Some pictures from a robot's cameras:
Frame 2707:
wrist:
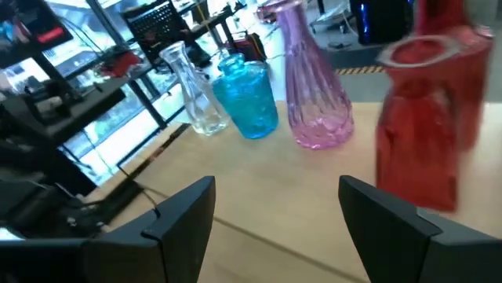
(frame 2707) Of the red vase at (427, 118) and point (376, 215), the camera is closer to point (376, 215).
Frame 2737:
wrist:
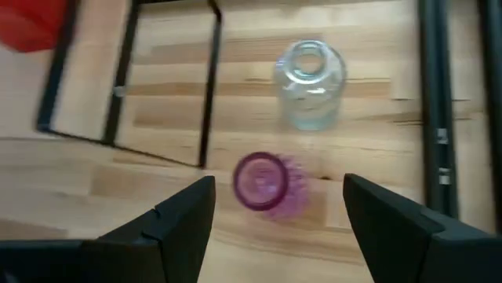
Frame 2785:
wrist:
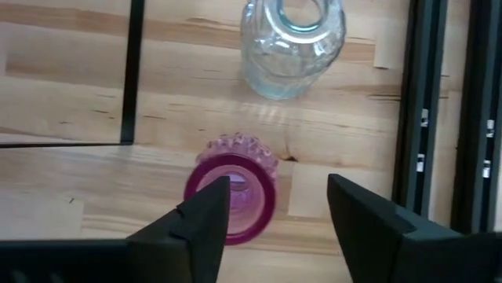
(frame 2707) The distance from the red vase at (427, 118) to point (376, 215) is 3.8 in.
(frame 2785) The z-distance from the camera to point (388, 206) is 3.0 in.
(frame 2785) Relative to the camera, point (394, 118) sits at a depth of 8.7 in.
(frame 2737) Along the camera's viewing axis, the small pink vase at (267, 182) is 6.5 in out.
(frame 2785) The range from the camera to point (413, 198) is 8.0 in.
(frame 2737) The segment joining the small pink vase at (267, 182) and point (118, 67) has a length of 4.8 in.
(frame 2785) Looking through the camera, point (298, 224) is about 8.5 in away.
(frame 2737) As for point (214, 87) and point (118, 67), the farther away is point (214, 87).
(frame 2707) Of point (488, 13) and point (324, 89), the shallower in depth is point (324, 89).
